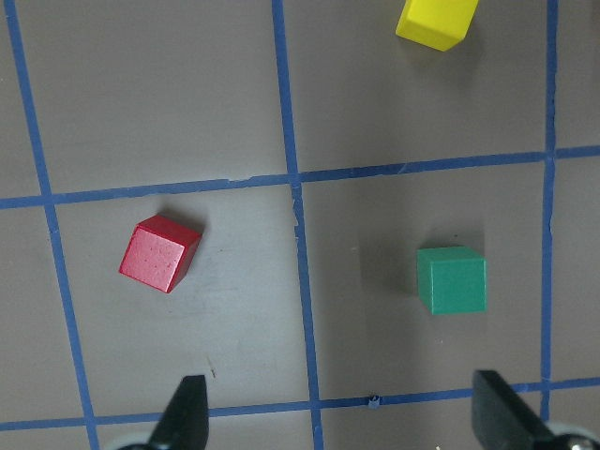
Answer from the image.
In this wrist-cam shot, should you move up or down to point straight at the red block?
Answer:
Up
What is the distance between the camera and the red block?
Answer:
Roughly 14.8 inches
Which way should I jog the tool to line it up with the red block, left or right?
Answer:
Left
